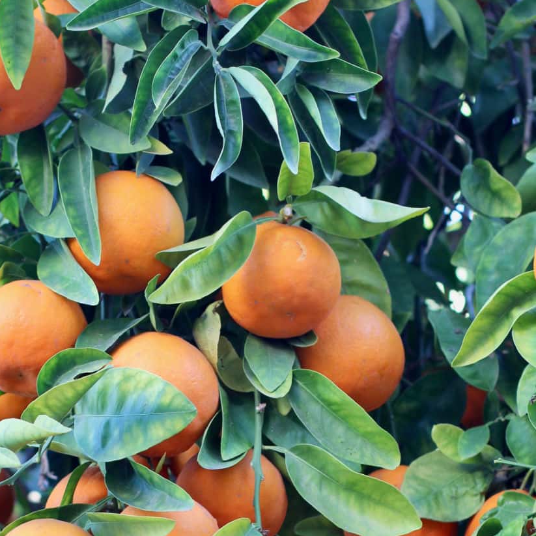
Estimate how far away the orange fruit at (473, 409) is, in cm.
173.7
